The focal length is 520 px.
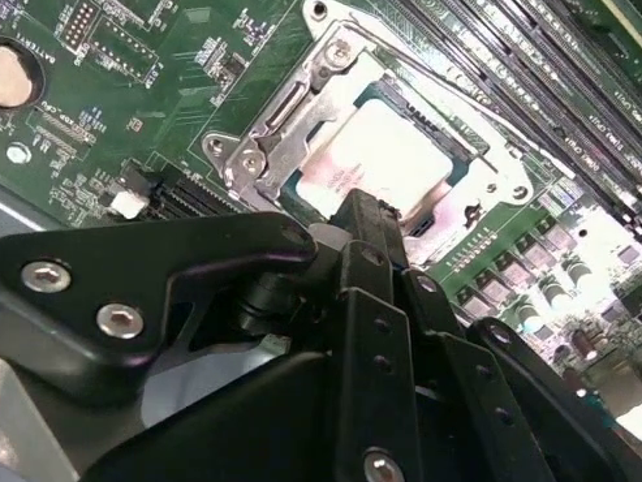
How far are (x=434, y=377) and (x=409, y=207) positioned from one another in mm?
93

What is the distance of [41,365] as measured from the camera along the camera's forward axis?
6.7cm

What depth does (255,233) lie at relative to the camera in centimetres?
10.6

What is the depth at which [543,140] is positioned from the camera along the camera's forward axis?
0.571 ft

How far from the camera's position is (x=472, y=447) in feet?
0.257

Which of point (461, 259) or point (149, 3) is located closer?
point (149, 3)

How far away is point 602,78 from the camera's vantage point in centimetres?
16.6

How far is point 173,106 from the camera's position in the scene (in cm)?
17.4

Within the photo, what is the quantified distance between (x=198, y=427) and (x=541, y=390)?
0.073 m

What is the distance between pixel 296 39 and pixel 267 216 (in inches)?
3.01

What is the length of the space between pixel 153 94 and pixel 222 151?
0.095ft

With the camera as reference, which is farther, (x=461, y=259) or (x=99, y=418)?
(x=461, y=259)

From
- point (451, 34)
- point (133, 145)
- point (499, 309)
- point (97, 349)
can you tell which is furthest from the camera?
point (499, 309)

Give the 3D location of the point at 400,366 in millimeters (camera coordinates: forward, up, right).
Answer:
(83, -20, 13)

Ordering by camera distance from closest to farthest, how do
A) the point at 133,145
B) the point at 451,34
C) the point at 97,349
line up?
the point at 97,349 < the point at 451,34 < the point at 133,145

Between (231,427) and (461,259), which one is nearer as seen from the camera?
(231,427)

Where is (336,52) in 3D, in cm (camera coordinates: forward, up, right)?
(15.9, 5.8, 0.5)

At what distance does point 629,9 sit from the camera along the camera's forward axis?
0.156 metres

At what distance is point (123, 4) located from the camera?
0.159 m

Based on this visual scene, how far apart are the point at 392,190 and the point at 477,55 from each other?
0.051m

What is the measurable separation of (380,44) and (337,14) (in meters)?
0.016

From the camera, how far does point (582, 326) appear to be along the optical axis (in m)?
0.216

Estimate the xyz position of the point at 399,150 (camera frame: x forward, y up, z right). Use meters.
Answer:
(0.171, 0.030, 0.026)
